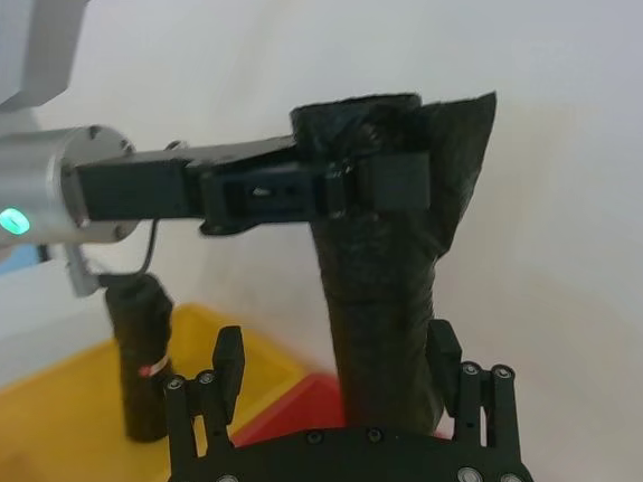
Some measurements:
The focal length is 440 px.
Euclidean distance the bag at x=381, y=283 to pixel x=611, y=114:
158 millimeters
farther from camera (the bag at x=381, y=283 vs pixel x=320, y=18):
Pixel x=320, y=18
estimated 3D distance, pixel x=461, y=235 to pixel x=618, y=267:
91 millimeters
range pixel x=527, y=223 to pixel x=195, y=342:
386 millimeters
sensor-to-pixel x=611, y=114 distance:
224 millimeters
